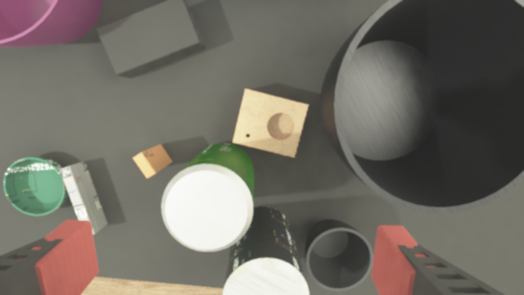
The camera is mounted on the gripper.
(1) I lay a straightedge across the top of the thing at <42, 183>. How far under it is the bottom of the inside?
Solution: 1.7 centimetres
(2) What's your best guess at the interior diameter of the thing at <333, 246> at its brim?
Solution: 6.2 centimetres
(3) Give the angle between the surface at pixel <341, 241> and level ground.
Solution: 0°
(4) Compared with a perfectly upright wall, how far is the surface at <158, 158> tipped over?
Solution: 0°
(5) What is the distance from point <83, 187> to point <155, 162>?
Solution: 9.2 centimetres
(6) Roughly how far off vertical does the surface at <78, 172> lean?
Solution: 0°
